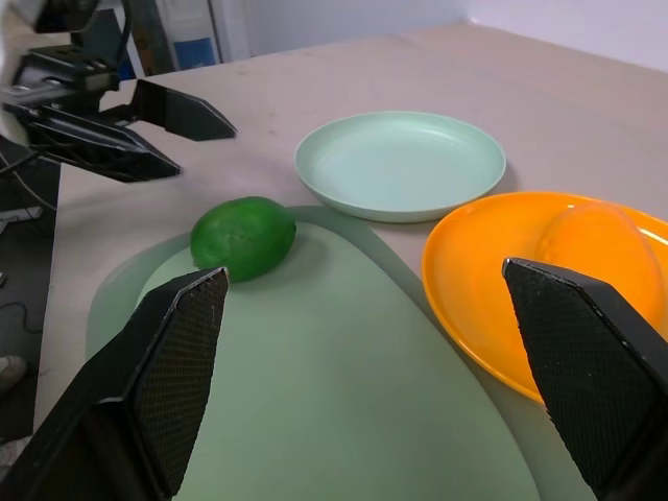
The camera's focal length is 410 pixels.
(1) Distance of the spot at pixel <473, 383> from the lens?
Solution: 21.6 centimetres
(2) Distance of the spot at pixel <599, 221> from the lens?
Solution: 24.0 centimetres
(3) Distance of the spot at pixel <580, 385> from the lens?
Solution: 7.2 centimetres
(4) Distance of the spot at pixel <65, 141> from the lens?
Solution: 22.9 centimetres
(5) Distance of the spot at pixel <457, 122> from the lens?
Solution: 44.1 centimetres
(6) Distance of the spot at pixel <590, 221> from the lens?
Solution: 24.1 centimetres
